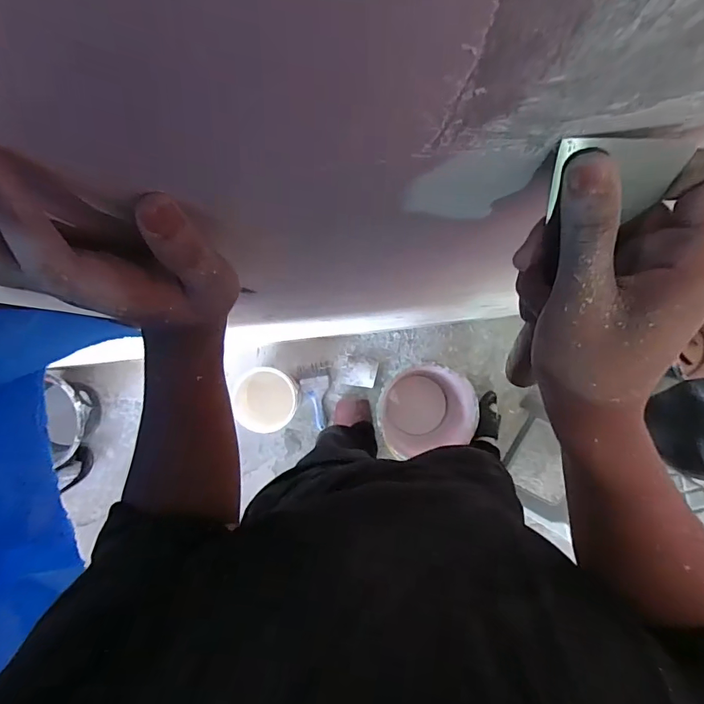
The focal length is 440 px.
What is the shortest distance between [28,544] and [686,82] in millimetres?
749

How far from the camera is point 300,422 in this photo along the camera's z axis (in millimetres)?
1387

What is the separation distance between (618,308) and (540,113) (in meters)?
0.089

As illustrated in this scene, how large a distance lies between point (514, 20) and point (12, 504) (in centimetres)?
69.3

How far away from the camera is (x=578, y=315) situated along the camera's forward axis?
18.7cm

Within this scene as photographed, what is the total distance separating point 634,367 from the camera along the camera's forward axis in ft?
0.618

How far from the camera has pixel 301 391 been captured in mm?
1395

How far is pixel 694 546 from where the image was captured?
0.269 metres

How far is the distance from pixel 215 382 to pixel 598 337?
0.249 metres

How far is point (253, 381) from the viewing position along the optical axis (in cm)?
139.6

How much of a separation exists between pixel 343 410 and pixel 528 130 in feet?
4.160

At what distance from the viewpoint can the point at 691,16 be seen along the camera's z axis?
0.112 m

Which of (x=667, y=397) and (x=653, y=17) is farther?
(x=667, y=397)

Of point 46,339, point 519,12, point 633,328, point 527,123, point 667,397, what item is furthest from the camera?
point 667,397

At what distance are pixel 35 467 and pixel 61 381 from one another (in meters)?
0.702

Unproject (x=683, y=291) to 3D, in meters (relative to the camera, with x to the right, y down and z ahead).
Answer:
(0.131, -0.024, 0.173)

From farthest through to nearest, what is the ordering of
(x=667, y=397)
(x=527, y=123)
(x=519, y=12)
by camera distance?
(x=667, y=397) > (x=527, y=123) > (x=519, y=12)

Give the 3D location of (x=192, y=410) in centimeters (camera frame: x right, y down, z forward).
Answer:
(-11.5, 4.3, 31.6)

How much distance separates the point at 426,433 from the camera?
1391 millimetres

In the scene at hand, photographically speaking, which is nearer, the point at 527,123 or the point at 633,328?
the point at 527,123

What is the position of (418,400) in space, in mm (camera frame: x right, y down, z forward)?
(211, 152, 1377)

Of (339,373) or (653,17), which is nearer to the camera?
(653,17)

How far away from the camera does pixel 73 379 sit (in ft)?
4.243
